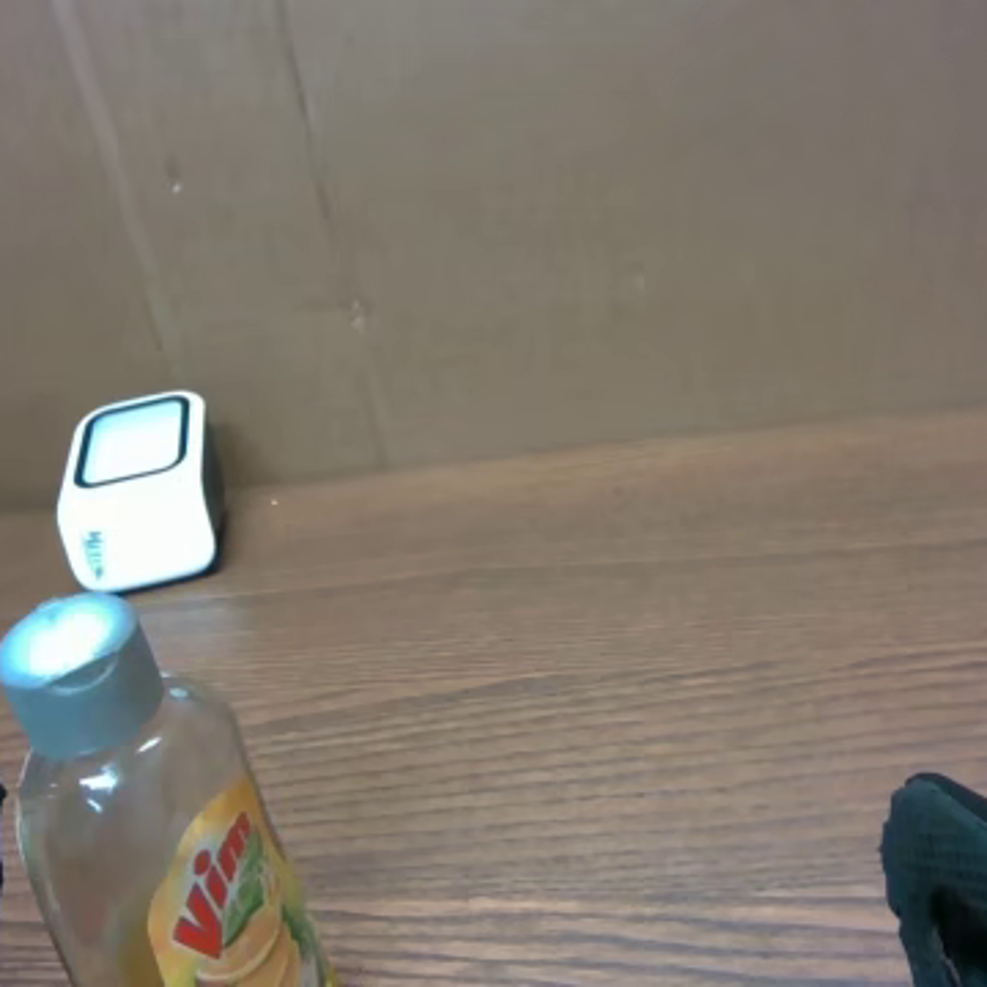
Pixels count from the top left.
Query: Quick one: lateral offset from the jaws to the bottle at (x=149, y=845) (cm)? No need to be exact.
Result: Left 7 centimetres
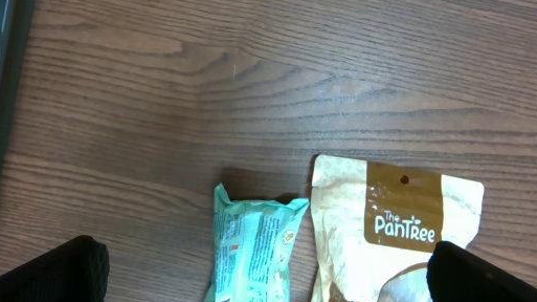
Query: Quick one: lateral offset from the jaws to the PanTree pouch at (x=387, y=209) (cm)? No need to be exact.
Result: Right 10 centimetres
